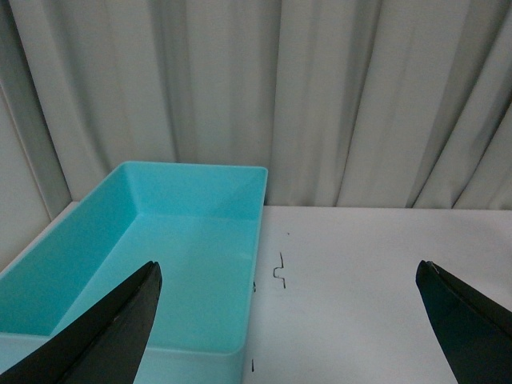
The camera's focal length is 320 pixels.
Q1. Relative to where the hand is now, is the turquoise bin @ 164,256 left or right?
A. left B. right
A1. A

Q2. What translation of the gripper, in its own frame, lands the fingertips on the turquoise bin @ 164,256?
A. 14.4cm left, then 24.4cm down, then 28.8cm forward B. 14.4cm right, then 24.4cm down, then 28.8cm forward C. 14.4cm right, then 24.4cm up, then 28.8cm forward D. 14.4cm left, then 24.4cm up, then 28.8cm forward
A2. A

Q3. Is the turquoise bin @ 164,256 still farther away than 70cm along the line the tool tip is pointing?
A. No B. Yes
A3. A

